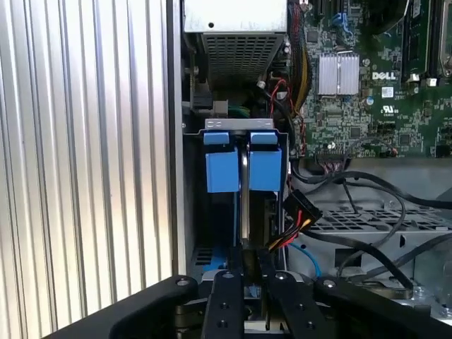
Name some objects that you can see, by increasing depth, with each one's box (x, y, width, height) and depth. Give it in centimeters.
1. silver heat sink: [184, 0, 103, 88], 17.7 cm
2. black power connector: [283, 190, 40, 35], 17.9 cm
3. black cable: [348, 234, 104, 49], 22.8 cm
4. black cable: [261, 89, 35, 60], 23.5 cm
5. black cable: [337, 183, 69, 94], 24.7 cm
6. black cable: [288, 3, 14, 98], 25.0 cm
7. blue cable: [332, 13, 22, 23], 29.2 cm
8. silver heat sink: [318, 53, 41, 42], 30.6 cm
9. black cable: [341, 136, 56, 35], 31.4 cm
10. green motherboard: [302, 0, 150, 157], 31.9 cm
11. black cable: [291, 160, 37, 24], 32.4 cm

